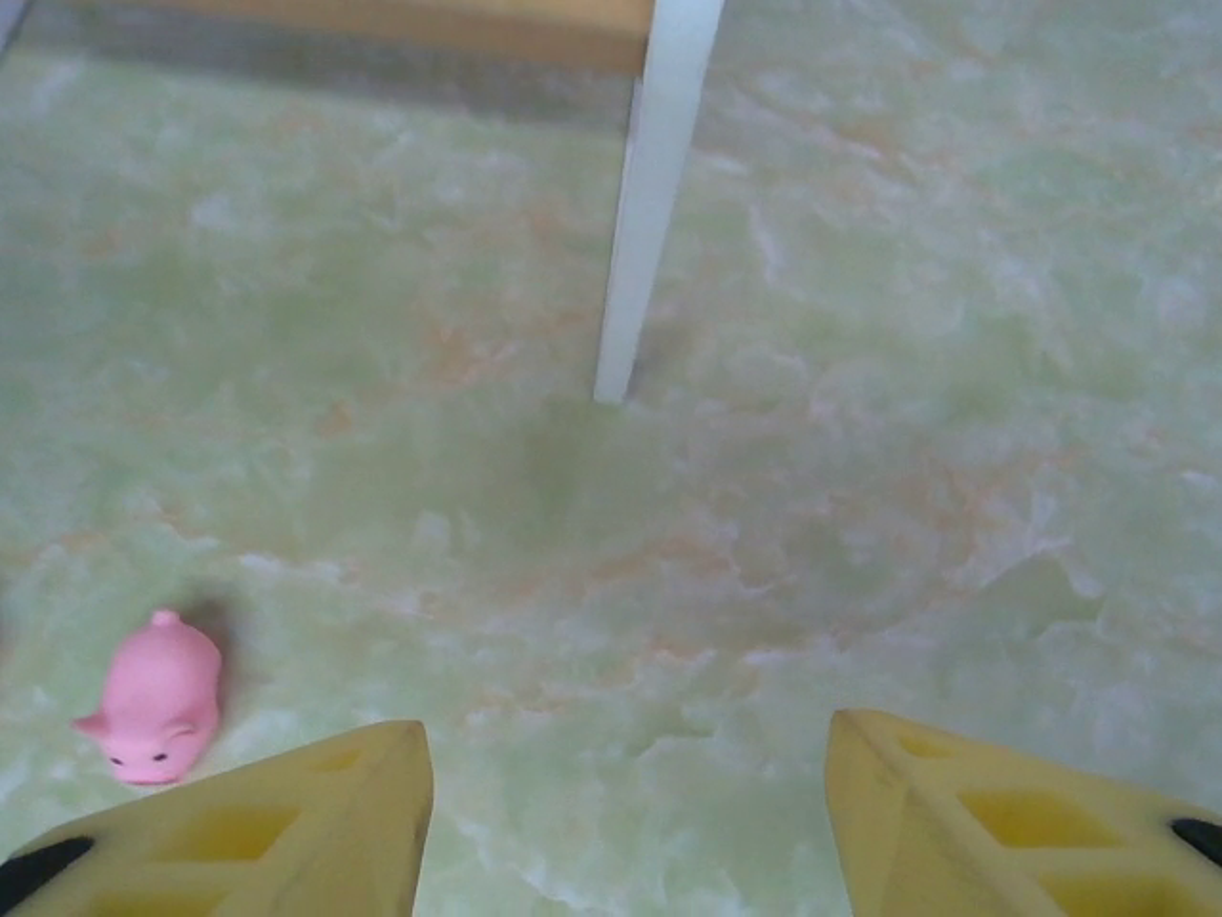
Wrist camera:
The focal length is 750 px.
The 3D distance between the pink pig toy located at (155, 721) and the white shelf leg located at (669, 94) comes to 8.5 in.
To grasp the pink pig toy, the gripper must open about 1.4 in.
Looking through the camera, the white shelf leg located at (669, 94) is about 5.7 in away.
